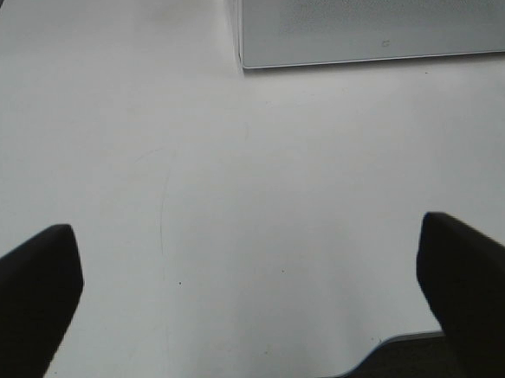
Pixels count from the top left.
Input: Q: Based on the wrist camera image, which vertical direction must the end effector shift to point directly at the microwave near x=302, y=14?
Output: Up
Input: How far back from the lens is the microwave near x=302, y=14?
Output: 0.484 m
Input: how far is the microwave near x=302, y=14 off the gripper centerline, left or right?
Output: Right: 0.065 m
